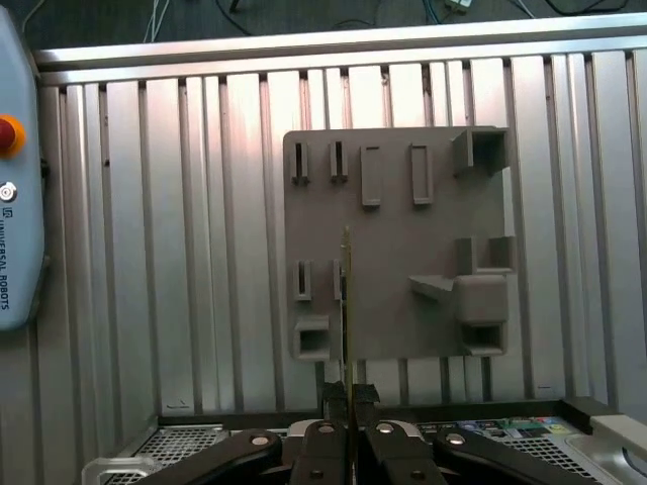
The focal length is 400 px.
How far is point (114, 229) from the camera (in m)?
0.387
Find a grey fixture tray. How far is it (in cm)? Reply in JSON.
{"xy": [417, 194], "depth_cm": 36.9}
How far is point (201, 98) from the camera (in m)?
0.392
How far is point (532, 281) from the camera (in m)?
0.380
